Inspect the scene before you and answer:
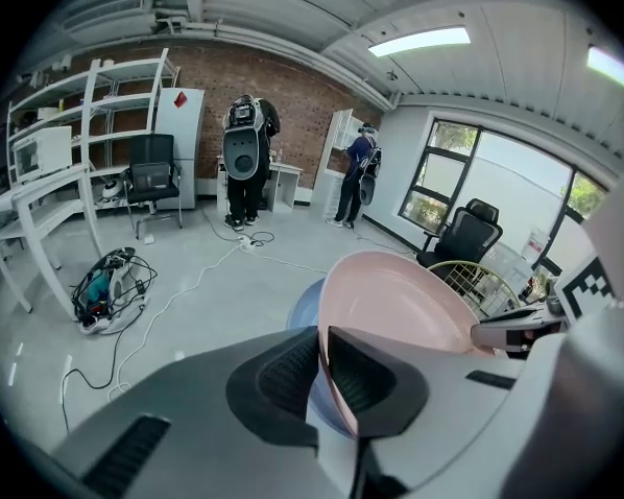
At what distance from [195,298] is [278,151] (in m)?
2.419

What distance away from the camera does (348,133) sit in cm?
240.7

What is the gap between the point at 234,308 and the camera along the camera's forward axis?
0.870m

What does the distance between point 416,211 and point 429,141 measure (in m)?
1.401

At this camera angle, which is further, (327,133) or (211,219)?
(327,133)

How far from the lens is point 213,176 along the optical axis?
2.155 meters

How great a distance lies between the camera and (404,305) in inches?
6.26

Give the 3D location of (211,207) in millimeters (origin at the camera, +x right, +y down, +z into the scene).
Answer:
(-1442, -601, 2030)

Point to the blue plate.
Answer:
[303,303]

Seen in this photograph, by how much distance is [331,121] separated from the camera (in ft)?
7.902

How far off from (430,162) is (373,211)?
1.535 metres

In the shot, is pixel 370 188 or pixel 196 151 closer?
pixel 196 151

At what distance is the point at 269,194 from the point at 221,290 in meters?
1.868

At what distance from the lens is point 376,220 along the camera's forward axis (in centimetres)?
323.4

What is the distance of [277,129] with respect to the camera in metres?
1.316

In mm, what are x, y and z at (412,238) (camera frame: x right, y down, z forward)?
(1873, -208, 2620)

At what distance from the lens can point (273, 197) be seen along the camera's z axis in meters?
2.282

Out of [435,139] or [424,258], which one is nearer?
[424,258]
